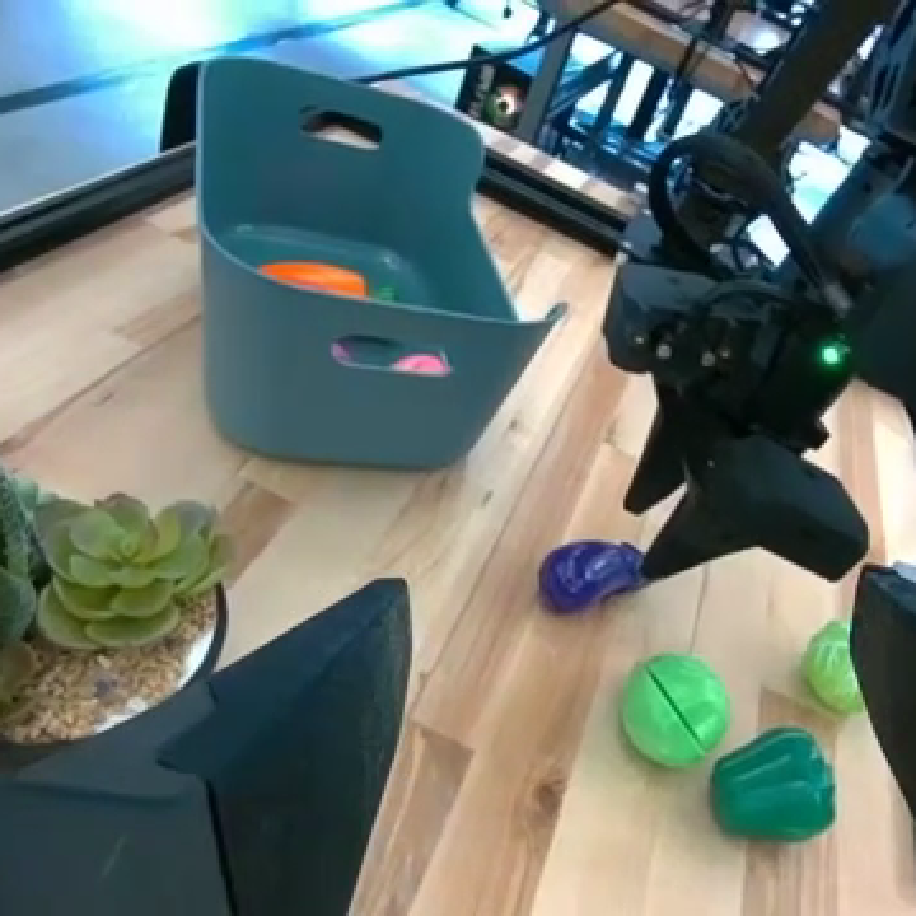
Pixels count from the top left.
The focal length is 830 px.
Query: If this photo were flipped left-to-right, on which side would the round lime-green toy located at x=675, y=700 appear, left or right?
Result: left
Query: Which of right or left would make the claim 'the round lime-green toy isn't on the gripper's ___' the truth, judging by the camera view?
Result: left
